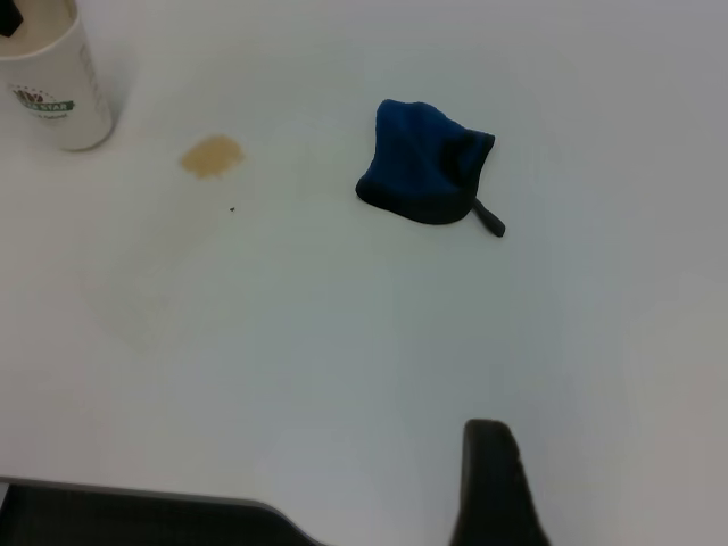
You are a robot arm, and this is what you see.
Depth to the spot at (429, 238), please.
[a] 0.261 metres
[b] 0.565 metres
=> b
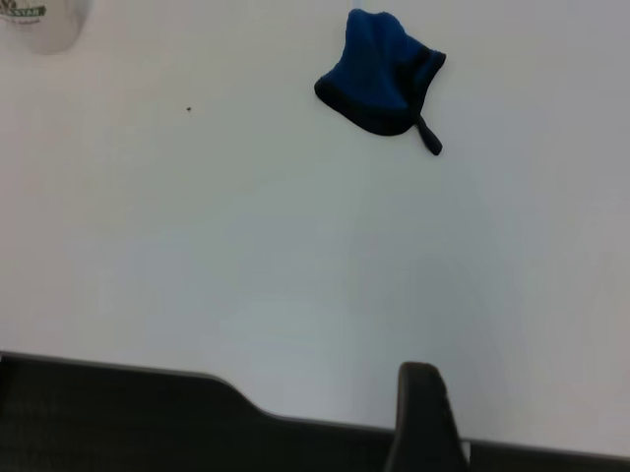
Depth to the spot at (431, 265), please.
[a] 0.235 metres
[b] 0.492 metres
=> b
